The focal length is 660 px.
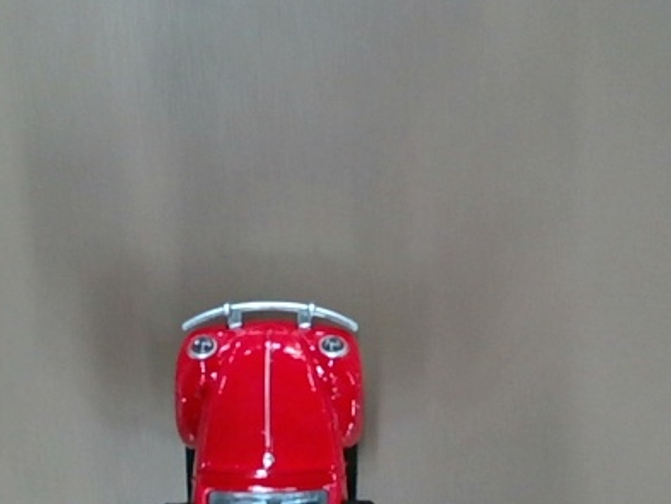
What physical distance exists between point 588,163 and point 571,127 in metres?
0.010

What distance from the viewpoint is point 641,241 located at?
18.0 cm

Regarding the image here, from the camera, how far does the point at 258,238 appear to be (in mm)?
169

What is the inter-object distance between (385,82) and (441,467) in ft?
0.339

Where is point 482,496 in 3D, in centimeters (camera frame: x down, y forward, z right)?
(6.8, 18.1, 4.1)

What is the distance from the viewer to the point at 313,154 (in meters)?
0.169

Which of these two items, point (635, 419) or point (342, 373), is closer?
point (342, 373)

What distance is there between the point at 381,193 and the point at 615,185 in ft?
0.205

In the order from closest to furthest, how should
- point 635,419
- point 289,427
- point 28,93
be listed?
point 289,427 < point 28,93 < point 635,419

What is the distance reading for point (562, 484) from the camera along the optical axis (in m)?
0.184

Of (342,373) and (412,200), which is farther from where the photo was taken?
(412,200)

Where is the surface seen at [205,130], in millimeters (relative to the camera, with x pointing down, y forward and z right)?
(-30, 166, -32)

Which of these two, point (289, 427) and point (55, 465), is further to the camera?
point (55, 465)

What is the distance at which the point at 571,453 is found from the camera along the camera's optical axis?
0.601 ft

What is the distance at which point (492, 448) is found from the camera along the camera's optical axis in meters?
0.181

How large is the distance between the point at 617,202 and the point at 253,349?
0.105 m

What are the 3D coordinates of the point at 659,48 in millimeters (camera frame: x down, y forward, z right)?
(-52, 177, 84)

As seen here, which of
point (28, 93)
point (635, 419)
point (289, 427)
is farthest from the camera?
point (635, 419)

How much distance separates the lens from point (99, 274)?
6.53 inches

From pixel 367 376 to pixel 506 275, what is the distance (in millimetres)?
45

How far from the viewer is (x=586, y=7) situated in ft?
0.570

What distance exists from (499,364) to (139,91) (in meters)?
0.117

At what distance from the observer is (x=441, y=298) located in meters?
0.176
